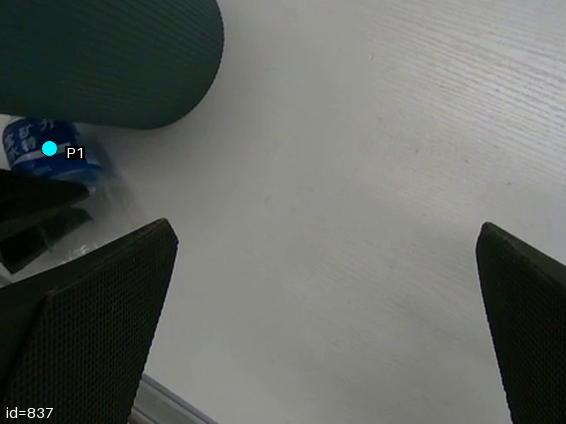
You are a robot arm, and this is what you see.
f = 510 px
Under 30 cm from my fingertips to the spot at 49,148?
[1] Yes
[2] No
[2]
